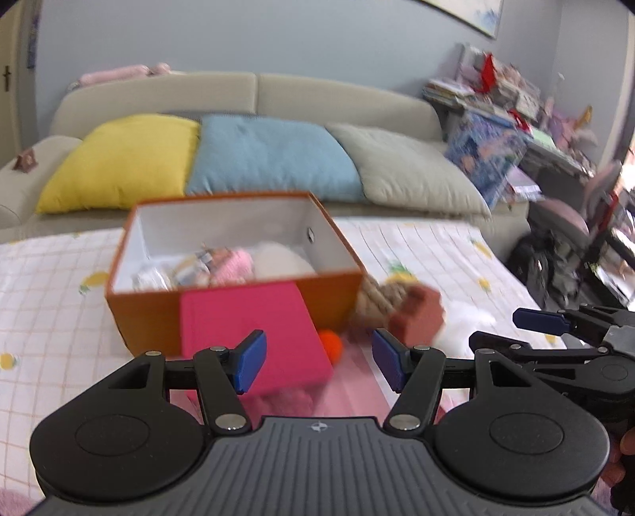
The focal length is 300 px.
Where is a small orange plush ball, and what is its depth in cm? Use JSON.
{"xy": [331, 341], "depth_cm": 35.7}
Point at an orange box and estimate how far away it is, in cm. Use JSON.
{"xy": [164, 232], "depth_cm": 43.9}
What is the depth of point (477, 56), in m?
1.276
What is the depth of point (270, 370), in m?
0.224
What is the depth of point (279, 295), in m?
0.290
